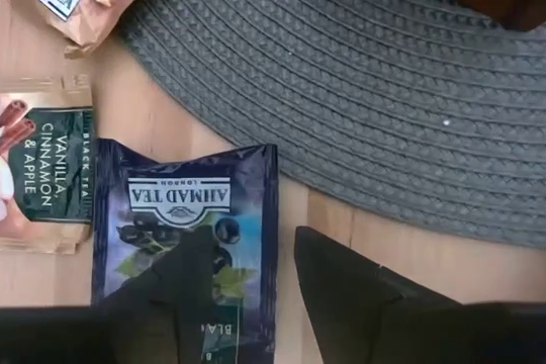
How far forward is the beige tea packet @ column 84, row 19, measured from the fingertips along where the gripper points? -> 1.2 inches
In the tool frame, what's the up-or-down component of the offset to the beige tea packet @ column 84, row 19 from the tool axis? -> up 2.7 inches
How far to the side of the end effector does the beige tea packet @ column 84, row 19 lie? -> left 2.4 inches
